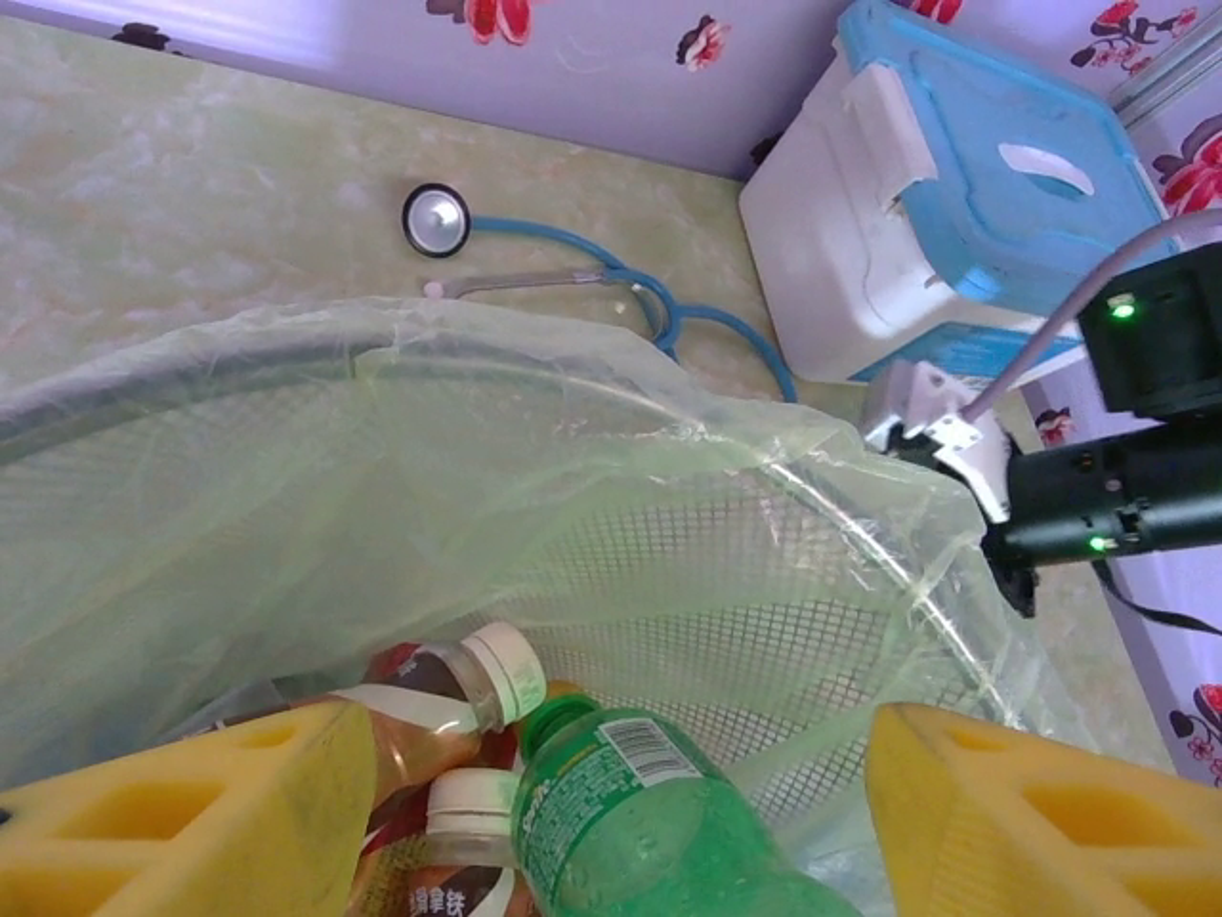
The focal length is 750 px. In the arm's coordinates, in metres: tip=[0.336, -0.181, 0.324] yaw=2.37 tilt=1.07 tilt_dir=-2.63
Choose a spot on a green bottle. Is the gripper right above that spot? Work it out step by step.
Green bottle: at (631, 822)
Going straight down, the gripper lands at: (302, 803)
Gap right in the image: about 0.050 m
Gap up in the image: about -0.011 m
Image right, in the arm's axes = (cos(yaw), sin(yaw)) = (cos(2.37), sin(2.37)) = (-0.717, 0.697)
Image up, in the arm's axes = (-sin(yaw), cos(yaw)) = (-0.697, -0.717)
Move = gap right * image right + gap up * image up = 0.050 * (-0.717, 0.697) + (-0.011) * (-0.697, -0.717) = (-0.028, 0.043) m
Target = tip + move = (0.336, -0.181) + (-0.028, 0.043) = (0.308, -0.138) m
Distance to move = sqrt((-0.028)^2 + 0.043^2) = 0.051 m
Lined up (within 0.02 m)? 0.051 >= 0.02, so no
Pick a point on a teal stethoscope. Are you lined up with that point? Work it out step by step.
Teal stethoscope: at (440, 224)
Going straight down, the gripper lands at: (302, 803)
Gap right in the image: about 0.012 m
Gap up in the image: about 0.334 m
Image right, in the arm's axes = (cos(yaw), sin(yaw)) = (cos(2.37), sin(2.37)) = (-0.717, 0.697)
Image up, in the arm's axes = (-sin(yaw), cos(yaw)) = (-0.697, -0.717)
Move = gap right * image right + gap up * image up = 0.012 * (-0.717, 0.697) + 0.334 * (-0.697, -0.717) = (-0.241, -0.231) m
Target = tip + move = (0.336, -0.181) + (-0.241, -0.231) = (0.095, -0.412) m
Distance to move = sqrt((-0.241)^2 + (-0.231)^2) = 0.334 m
Lined up (within 0.02 m)? 0.334 >= 0.02, so no
